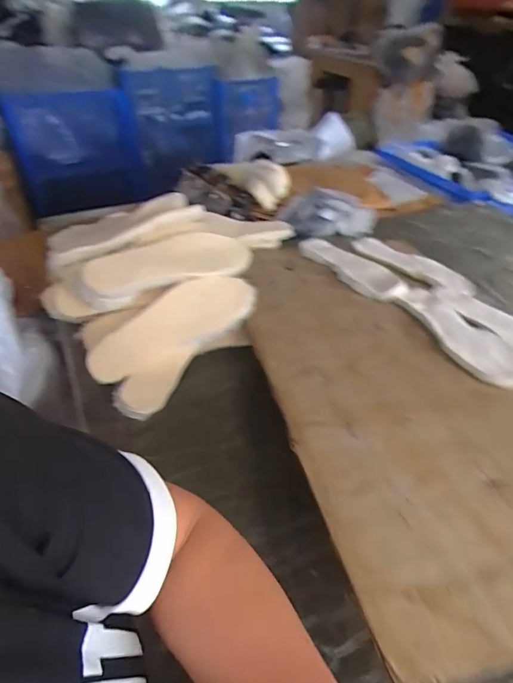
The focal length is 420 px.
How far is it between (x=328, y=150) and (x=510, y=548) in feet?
5.03

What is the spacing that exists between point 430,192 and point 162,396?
111.7cm

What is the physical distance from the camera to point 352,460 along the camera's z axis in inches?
18.22

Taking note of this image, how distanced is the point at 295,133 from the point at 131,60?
108.5 cm

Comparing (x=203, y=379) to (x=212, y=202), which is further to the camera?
(x=212, y=202)

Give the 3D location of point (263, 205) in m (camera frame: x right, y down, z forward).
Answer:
(0.017, -0.342, 1.052)

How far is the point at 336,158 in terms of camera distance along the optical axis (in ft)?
5.22

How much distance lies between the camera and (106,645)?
0.26m

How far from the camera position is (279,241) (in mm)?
997

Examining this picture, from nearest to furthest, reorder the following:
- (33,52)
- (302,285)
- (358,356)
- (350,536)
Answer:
(350,536) < (358,356) < (302,285) < (33,52)

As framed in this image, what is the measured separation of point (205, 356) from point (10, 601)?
1.669ft

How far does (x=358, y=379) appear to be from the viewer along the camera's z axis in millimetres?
591

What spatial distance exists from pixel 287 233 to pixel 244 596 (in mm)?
842

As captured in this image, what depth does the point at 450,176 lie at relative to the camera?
1.44 meters

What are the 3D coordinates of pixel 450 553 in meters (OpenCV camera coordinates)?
(0.178, 0.196, 0.385)

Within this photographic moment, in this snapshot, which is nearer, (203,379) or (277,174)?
(203,379)

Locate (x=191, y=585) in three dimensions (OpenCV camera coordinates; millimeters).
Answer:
(-46, 173, 296)

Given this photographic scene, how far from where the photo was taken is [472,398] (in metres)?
0.57

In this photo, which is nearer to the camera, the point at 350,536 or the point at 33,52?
the point at 350,536

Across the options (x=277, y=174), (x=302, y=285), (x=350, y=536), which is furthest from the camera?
(x=277, y=174)

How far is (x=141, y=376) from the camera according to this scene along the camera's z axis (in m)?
0.65

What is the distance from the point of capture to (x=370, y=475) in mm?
448

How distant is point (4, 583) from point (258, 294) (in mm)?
589
